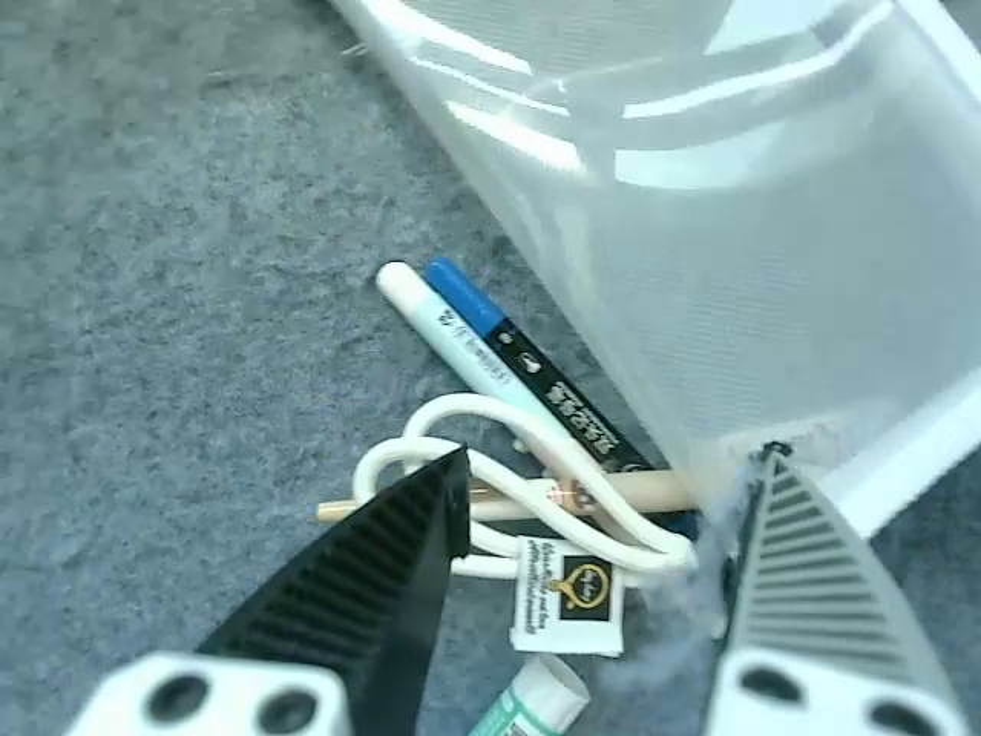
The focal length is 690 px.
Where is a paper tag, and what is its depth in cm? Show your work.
Position in the image: (570, 591)
Edge pixels: (566, 651), (572, 544)
Span in the image = sqrt((572 - 566)**2 + (651 - 544)**2) = 107 px
True span ~ 2.8 cm
Distance from the camera = focal length * true span / span in the image = 690 * 2.8 / 107 = 18.1 cm
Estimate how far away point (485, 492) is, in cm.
19.2
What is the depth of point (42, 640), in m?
0.20
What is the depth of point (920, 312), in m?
0.21
